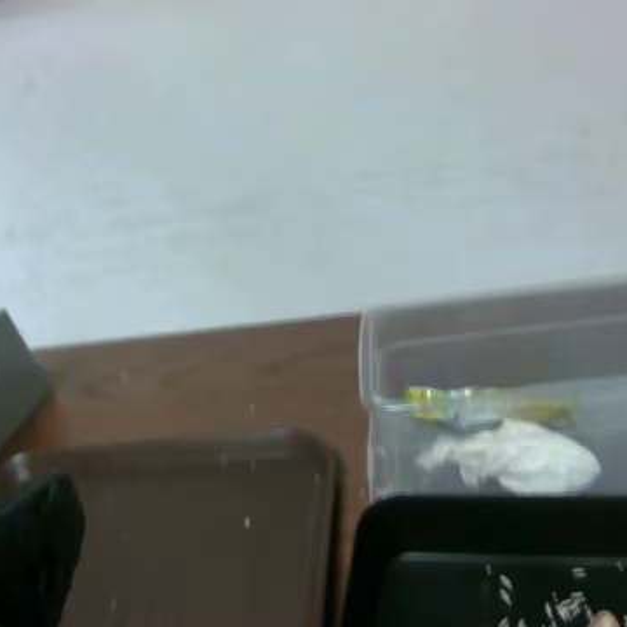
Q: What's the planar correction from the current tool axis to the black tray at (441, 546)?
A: right by 54mm, down by 196mm
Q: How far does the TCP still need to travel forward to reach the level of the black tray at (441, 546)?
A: 176mm
